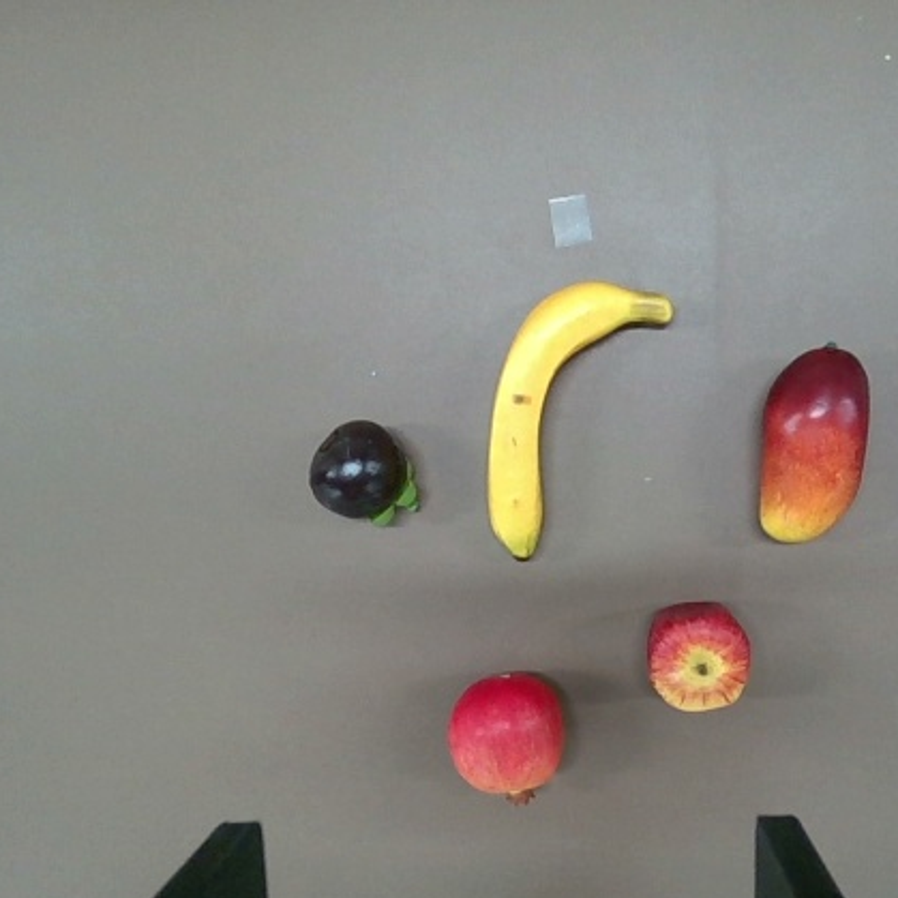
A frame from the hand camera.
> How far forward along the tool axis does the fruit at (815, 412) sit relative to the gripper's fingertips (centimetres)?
32.9
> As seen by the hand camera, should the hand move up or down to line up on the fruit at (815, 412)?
up
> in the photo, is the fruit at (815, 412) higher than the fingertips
yes
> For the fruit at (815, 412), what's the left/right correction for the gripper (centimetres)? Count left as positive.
-15.4
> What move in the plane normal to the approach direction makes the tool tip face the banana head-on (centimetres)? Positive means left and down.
-1.9, -16.0
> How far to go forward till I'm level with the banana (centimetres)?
35.6
